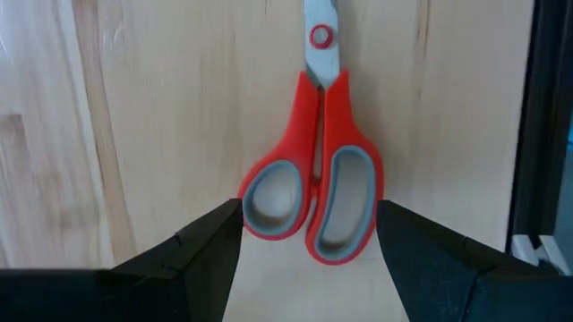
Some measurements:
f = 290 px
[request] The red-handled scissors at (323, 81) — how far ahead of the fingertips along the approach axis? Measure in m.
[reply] 0.047 metres.
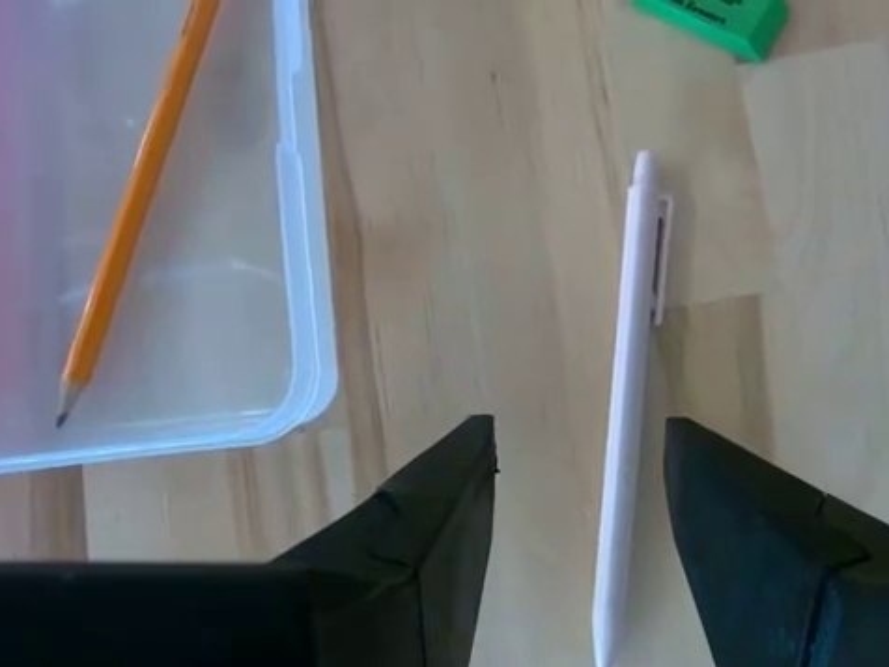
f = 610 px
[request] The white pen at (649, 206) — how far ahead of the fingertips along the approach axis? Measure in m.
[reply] 0.073 metres.
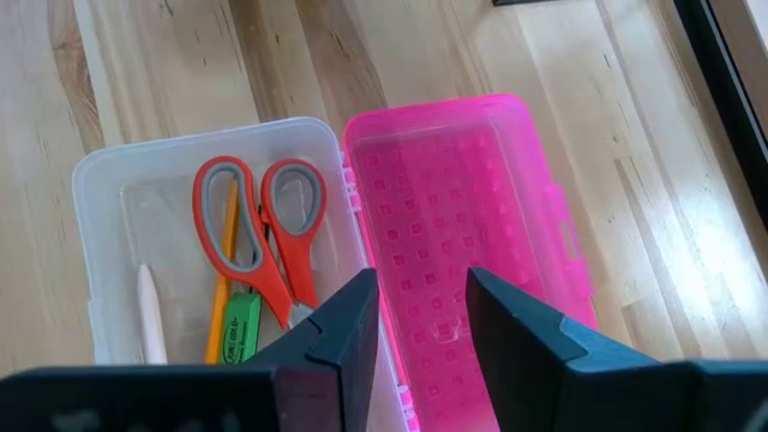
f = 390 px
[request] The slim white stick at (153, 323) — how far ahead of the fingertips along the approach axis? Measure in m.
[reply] 0.084 metres.
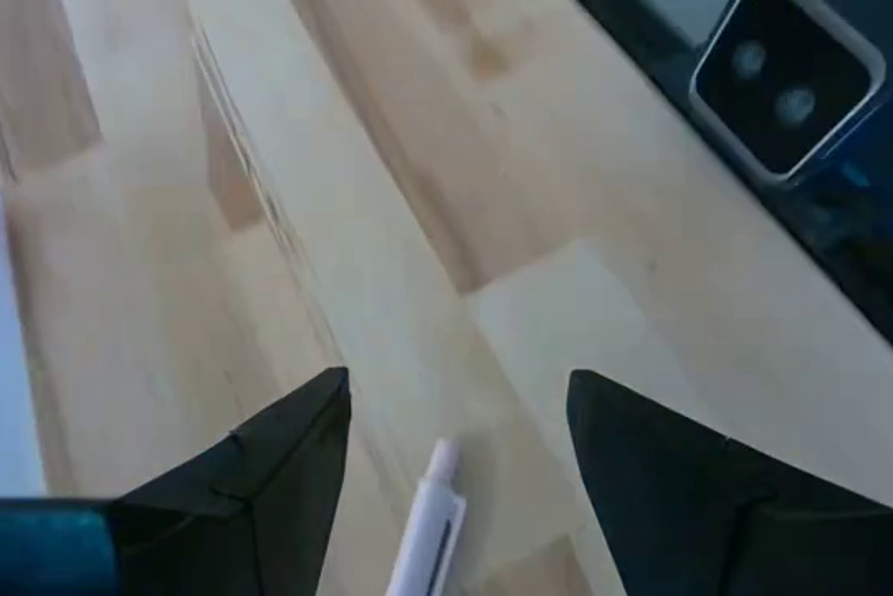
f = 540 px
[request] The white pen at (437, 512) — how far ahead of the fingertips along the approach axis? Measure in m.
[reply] 0.008 metres.
